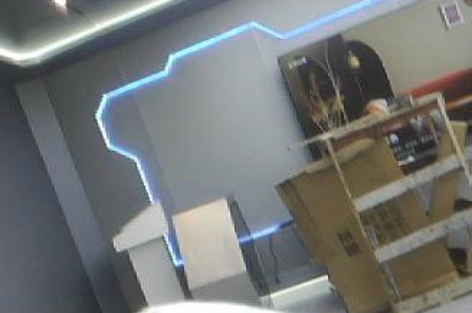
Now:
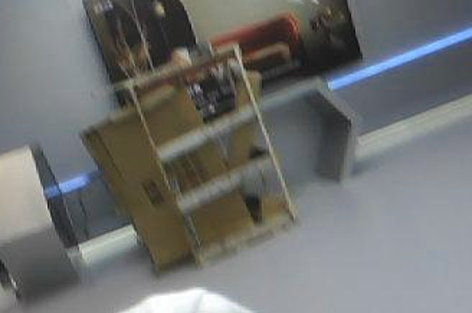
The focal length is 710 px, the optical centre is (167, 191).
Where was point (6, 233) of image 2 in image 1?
[202, 277]
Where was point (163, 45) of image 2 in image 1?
[357, 96]
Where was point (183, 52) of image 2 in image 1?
[380, 103]
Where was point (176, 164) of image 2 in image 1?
[373, 215]
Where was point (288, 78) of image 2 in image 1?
out of view
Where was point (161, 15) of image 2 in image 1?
[356, 67]
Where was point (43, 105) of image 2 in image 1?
[238, 158]
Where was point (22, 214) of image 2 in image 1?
[217, 261]
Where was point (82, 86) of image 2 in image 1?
[276, 139]
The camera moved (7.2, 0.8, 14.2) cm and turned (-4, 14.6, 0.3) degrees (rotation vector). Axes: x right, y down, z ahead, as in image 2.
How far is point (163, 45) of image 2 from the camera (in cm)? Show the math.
Same point in image 1: (357, 96)
Lens distortion: small
Without the rotation = (357, 96) rotated by (4, -14.6, -0.3) degrees = (172, 48)
Parallax in x = 172 - 163 = 9 px, too small to triangulate
Depth by eye ≈ 552.5 cm
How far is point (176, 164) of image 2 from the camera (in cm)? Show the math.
Same point in image 1: (373, 215)
Lens distortion: small
Without the rotation = (373, 215) rotated by (4, -14.6, -0.3) degrees = (187, 165)
Parallax in x = 187 - 176 = 11 px
Pixels from centre = 187 - 167 = 20 px
Depth = (focal length × move right - pixels from centre × move ahead) / parallax = (710 × 7.2 - 20 × 14.2) / 11 = (5112 - 284) / 11 = 4828 / 11 = 438.9 cm
